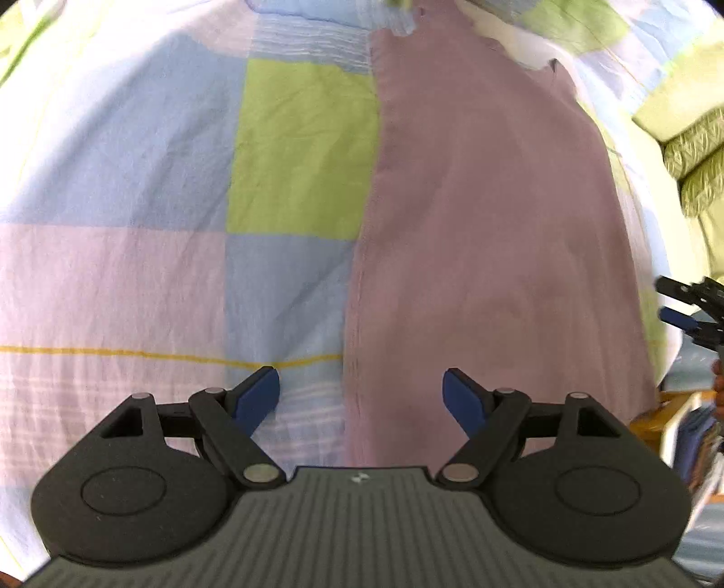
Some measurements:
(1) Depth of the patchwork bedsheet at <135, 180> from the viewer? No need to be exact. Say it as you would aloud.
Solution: Fourteen centimetres.
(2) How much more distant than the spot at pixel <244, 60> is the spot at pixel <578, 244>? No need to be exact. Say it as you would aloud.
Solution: Six centimetres.
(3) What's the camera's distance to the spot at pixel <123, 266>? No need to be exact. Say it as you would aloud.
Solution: Thirteen centimetres.
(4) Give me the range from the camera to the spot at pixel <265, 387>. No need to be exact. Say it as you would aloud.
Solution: Twelve centimetres.
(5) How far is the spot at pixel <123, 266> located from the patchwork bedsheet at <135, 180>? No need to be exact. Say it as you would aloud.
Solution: Five centimetres.
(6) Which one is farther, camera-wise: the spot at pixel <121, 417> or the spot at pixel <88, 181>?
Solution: The spot at pixel <88, 181>.
